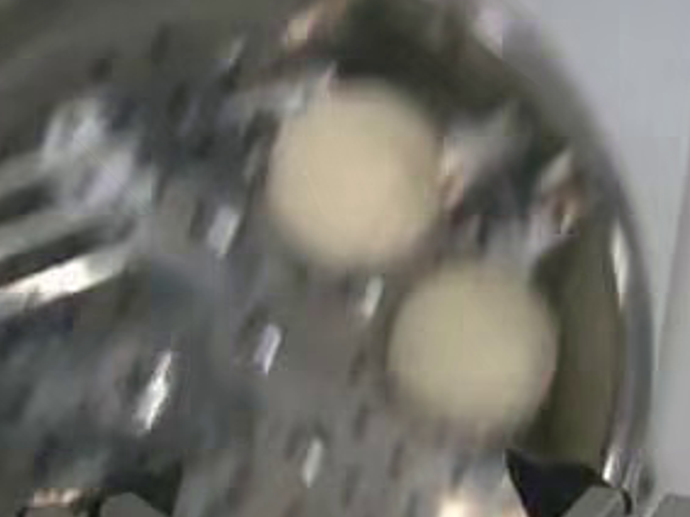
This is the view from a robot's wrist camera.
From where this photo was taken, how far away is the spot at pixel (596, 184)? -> 34.7 cm
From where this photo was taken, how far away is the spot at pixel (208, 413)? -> 33.1 cm
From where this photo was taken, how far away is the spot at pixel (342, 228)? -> 33.0 cm
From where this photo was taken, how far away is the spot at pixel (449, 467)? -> 36.2 cm
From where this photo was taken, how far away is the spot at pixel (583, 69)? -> 59.3 cm
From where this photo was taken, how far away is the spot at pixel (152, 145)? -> 33.9 cm
